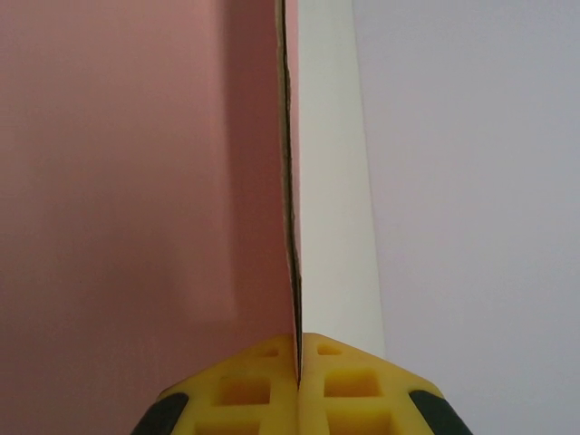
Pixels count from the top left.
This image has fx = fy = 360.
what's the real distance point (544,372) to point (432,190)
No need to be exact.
Approximately 25 cm.
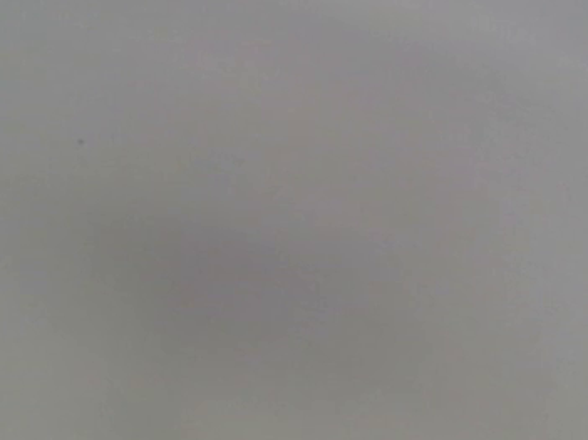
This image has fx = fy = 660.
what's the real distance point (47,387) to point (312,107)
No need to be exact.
Approximately 16 cm.
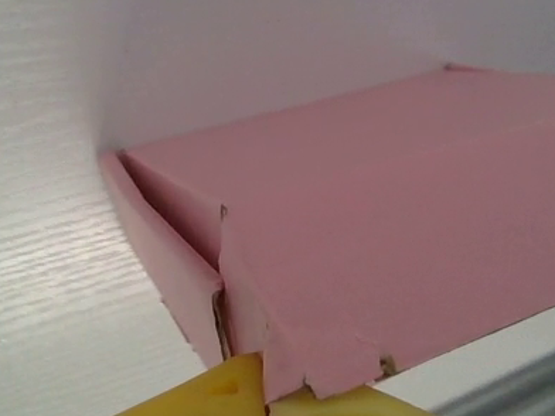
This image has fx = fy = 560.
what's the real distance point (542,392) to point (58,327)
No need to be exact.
Approximately 31 cm.
